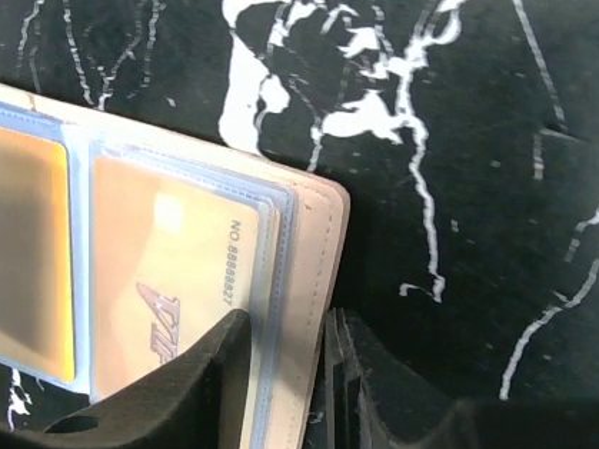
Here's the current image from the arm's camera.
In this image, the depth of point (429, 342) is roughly 14.2 centimetres.
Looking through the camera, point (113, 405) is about 8.1 centimetres away.
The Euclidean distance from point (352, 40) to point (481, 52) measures 2.8 centimetres.
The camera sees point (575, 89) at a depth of 11.1 centimetres.
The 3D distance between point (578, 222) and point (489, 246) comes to 1.9 centimetres.
